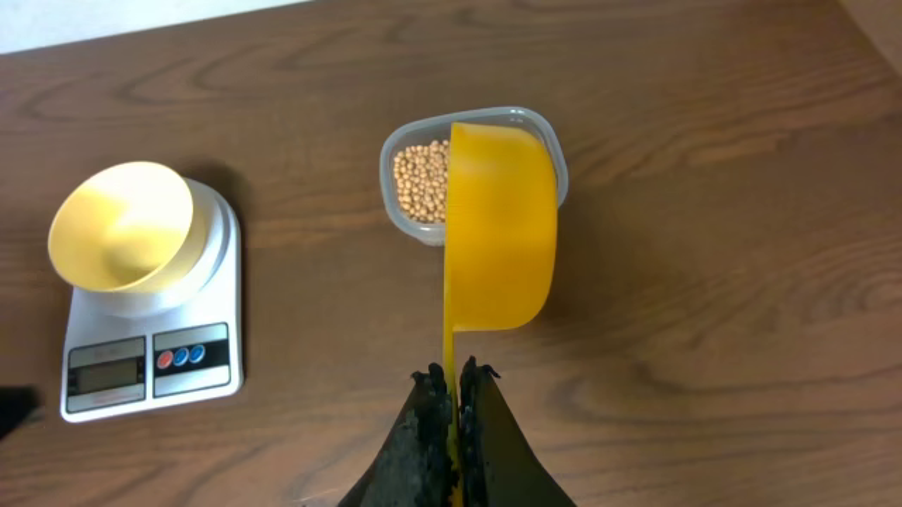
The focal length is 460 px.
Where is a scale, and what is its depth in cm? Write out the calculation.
Position in the image: (151, 352)
Edges: (73, 301), (240, 298)
Span in pixels = √((240 − 73)² + (301 − 298)²) = 167 px
True span ≈ 15.6 cm
Distance from the camera = focal length × true span ÷ span in pixels = 460 × 15.6 ÷ 167 = 43.0 cm
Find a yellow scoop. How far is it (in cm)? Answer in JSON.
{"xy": [502, 188], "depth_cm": 11.7}
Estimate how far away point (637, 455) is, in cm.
37.1
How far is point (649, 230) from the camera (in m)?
0.451
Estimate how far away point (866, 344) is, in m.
0.400
